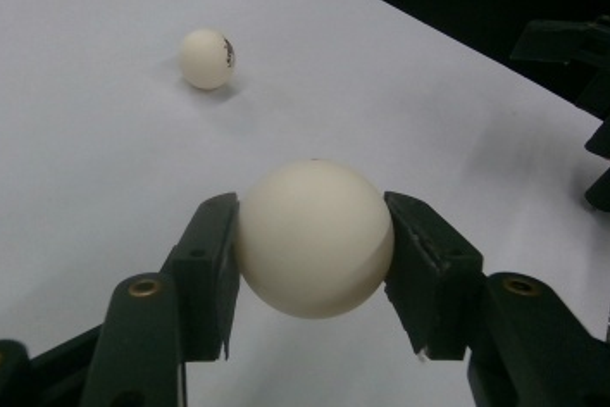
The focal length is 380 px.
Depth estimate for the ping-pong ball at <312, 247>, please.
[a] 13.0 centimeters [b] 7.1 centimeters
[b] 7.1 centimeters
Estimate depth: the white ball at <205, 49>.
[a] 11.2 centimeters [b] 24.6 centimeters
[b] 24.6 centimeters
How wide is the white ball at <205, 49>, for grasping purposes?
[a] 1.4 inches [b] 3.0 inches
[a] 1.4 inches
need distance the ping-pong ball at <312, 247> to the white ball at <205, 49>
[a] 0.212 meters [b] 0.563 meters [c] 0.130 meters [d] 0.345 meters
[a] 0.212 meters
